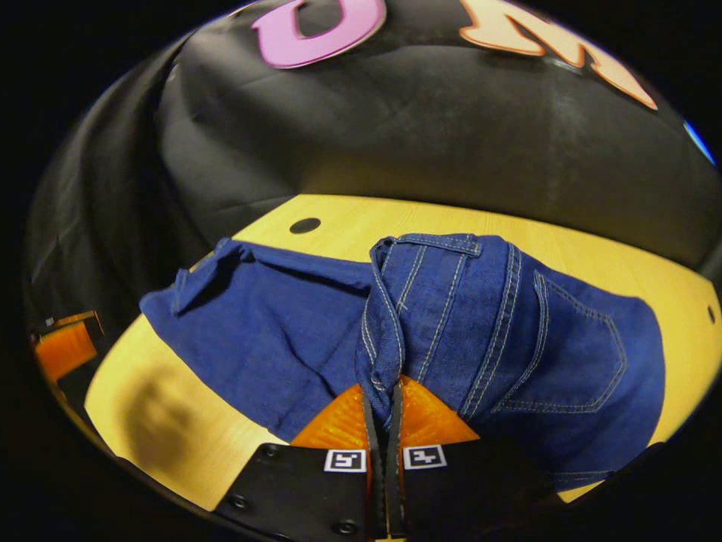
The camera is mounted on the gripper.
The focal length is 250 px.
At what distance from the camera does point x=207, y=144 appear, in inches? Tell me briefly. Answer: The distance between the lens and point x=207, y=144 is 16.7 in.
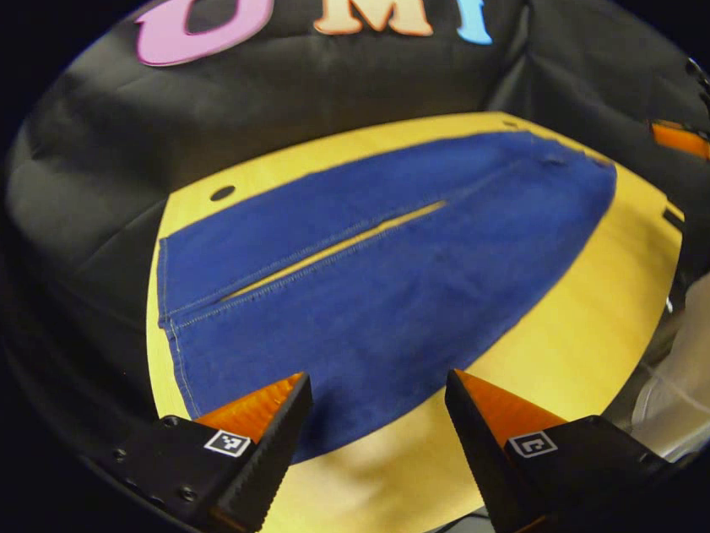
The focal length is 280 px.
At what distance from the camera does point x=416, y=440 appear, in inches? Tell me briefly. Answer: The distance between the lens and point x=416, y=440 is 5.4 in.
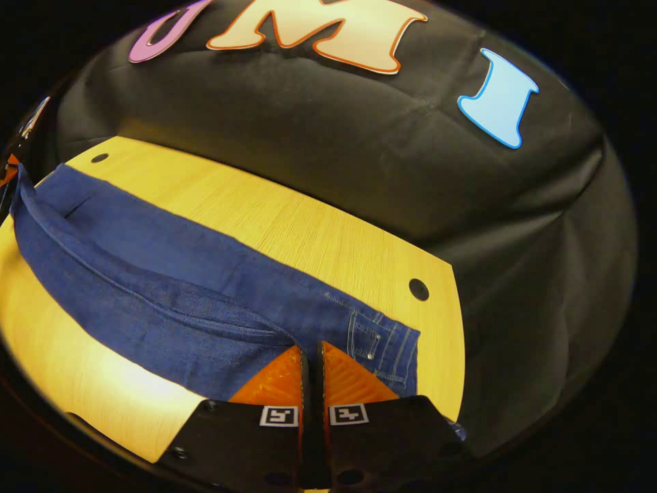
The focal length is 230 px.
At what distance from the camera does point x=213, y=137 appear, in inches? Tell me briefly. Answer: The distance between the lens and point x=213, y=137 is 15.2 in.
